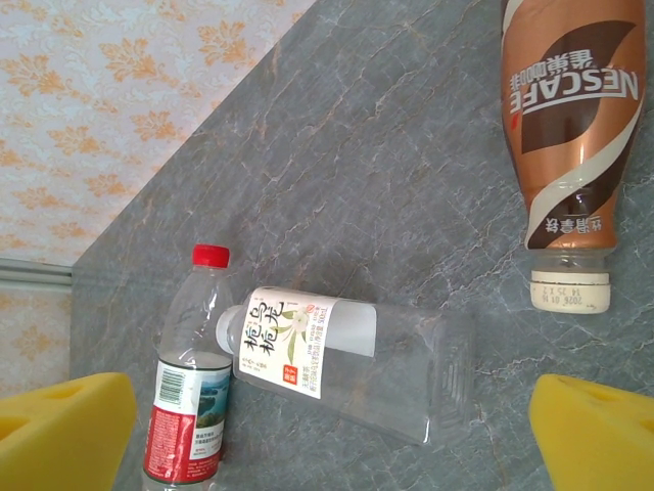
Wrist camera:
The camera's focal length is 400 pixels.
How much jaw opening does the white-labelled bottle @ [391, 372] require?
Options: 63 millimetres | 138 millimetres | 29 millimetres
63 millimetres
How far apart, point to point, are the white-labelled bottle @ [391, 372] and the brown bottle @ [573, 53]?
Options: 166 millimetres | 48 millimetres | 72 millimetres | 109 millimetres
166 millimetres
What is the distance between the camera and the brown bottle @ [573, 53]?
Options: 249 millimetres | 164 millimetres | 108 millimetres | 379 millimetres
164 millimetres
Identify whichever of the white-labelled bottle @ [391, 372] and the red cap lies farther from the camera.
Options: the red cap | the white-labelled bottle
the red cap
